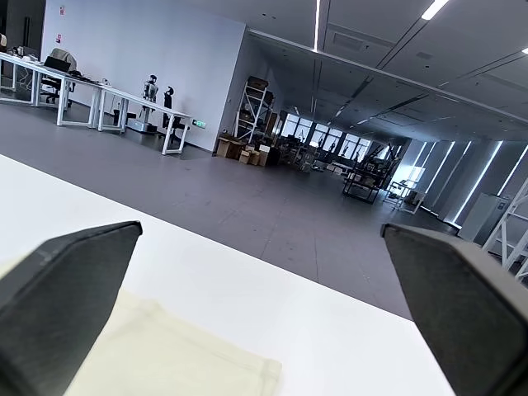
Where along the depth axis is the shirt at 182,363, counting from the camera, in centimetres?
23.3 cm.
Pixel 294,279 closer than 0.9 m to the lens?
Yes.
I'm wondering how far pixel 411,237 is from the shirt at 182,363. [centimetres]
23.7 cm.
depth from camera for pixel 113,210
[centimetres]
46.1 cm.
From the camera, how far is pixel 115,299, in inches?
3.3 in.
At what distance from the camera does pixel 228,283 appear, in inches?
14.0 in.
